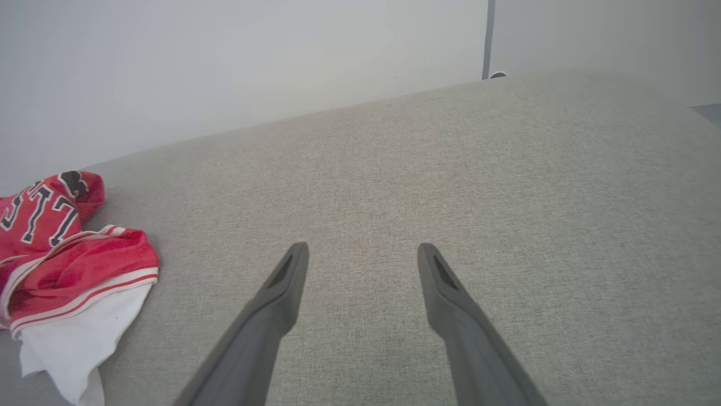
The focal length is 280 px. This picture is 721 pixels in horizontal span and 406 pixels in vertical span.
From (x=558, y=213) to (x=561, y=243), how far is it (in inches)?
1.10

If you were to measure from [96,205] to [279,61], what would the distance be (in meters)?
0.407

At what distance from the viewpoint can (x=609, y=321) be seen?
0.167m

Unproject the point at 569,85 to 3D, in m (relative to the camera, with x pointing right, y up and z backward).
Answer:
(0.264, 0.175, -0.343)

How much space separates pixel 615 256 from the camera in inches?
7.44

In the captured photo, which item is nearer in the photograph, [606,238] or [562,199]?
[606,238]

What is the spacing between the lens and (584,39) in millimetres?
565

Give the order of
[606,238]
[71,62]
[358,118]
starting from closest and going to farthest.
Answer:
[606,238]
[358,118]
[71,62]

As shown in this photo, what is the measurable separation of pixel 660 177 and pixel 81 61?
37.05 inches

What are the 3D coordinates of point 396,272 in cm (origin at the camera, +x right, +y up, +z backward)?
(2.8, -3.7, -21.3)

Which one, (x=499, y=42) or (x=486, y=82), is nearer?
(x=486, y=82)

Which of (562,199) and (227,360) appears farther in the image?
(562,199)

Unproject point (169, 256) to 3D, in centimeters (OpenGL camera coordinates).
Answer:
(-19.0, -3.2, -27.2)

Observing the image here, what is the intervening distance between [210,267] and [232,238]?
3.3 centimetres

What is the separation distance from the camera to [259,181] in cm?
31.7

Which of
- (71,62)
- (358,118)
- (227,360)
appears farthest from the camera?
(71,62)

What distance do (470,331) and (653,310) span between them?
18.3 cm

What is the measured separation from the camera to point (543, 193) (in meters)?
0.231

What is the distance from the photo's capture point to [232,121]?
2.124 feet

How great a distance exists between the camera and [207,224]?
28.9 cm

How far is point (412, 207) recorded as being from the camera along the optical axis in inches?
9.74

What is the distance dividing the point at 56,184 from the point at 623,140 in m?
0.602

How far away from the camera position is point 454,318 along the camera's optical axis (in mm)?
77
